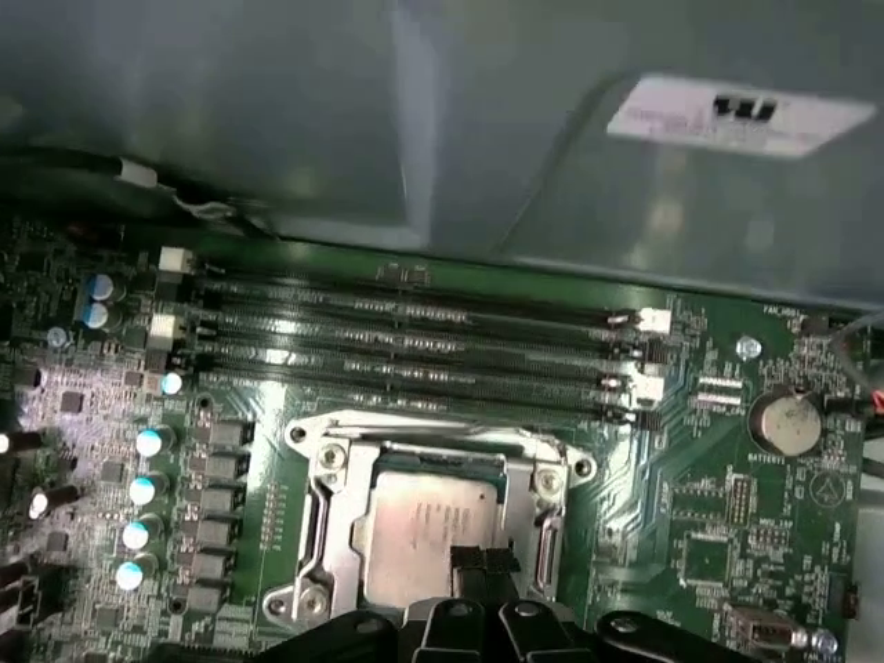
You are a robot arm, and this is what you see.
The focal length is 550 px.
Q: relative to the coin battery, is the cpu cover located at (326,514) left or right in the picture?
A: Left.
Q: Is the coin battery less wide than 5 cm? Return a boolean.
A: True
